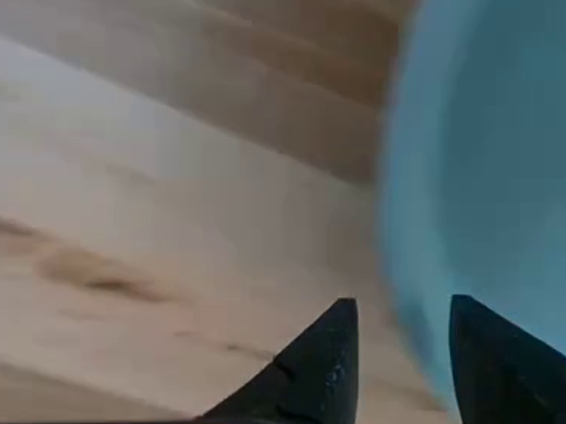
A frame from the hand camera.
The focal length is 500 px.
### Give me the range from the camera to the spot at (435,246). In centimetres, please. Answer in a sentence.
The spot at (435,246) sits 11.4 cm from the camera.

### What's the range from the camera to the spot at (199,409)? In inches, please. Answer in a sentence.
Relative to the camera, the spot at (199,409) sits at a depth of 6.0 in.

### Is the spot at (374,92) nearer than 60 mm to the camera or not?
nope

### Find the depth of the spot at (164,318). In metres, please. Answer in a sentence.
Seen from the camera, the spot at (164,318) lies at a depth of 0.139 m.

